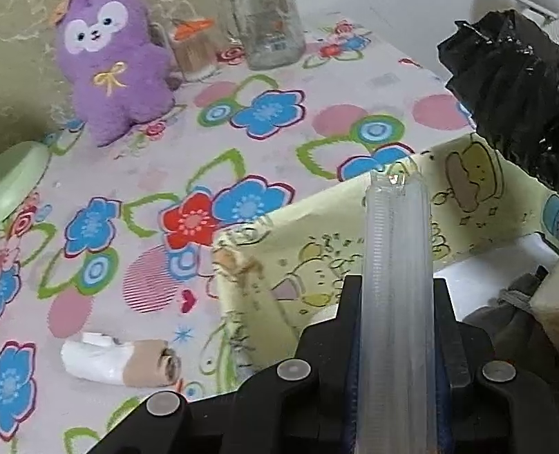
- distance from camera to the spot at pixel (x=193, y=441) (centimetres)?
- 7.2 cm or so.
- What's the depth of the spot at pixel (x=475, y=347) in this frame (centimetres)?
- 8.2 cm.
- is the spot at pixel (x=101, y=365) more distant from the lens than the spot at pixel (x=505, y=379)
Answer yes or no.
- yes
